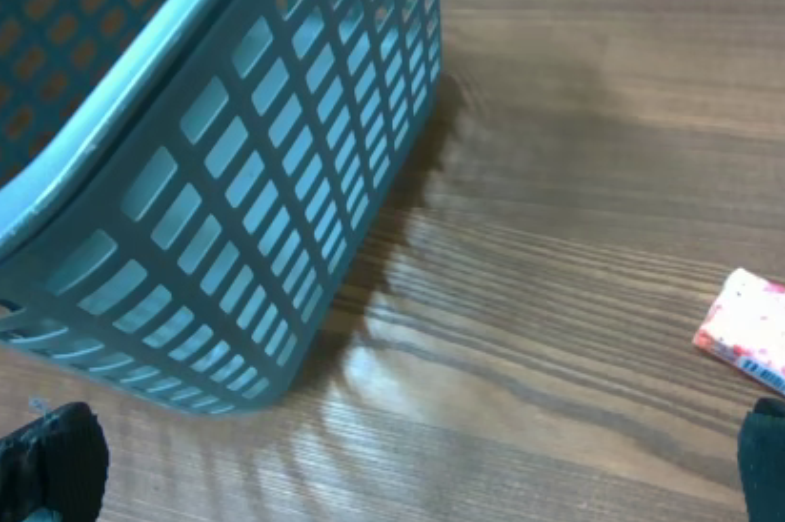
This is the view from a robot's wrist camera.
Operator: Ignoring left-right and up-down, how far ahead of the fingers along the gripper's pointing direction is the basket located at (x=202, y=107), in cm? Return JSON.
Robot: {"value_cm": 15.5}
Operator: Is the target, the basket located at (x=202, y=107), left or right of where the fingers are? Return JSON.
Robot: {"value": "left"}
